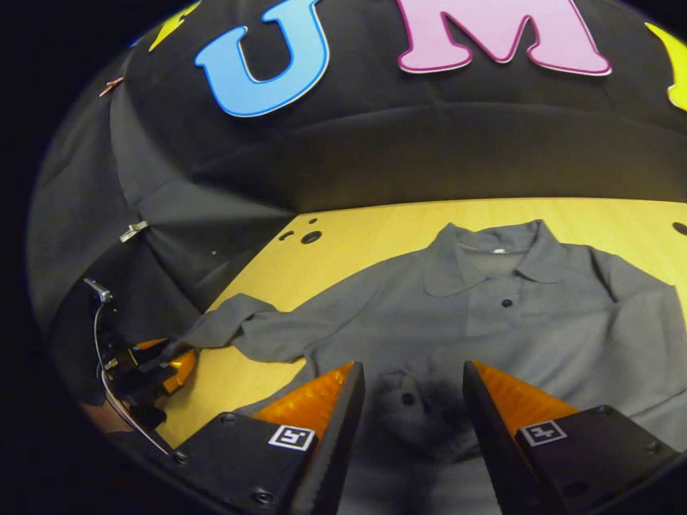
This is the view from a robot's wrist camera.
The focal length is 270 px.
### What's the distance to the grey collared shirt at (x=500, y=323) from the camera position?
254 mm.

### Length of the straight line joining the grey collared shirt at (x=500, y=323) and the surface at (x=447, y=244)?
173 mm.

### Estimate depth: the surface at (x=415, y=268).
384 mm.

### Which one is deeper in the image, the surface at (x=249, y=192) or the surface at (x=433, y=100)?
The surface at (x=249, y=192).

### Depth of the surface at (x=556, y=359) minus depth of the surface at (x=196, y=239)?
-409 mm.

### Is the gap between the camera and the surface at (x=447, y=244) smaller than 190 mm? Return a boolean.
False

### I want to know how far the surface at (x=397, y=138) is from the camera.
422 mm.

